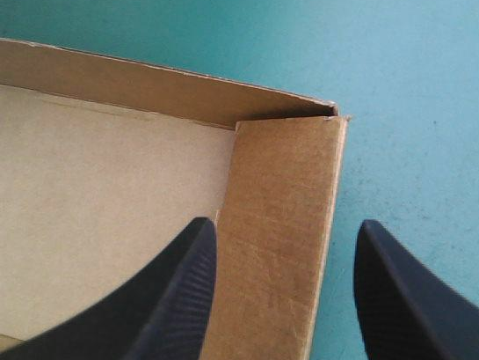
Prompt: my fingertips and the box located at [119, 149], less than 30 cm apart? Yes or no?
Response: yes

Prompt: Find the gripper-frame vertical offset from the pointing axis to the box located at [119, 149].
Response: 4.8 cm down

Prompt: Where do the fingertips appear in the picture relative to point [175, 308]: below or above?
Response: above

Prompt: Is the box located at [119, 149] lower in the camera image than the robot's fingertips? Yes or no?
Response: no

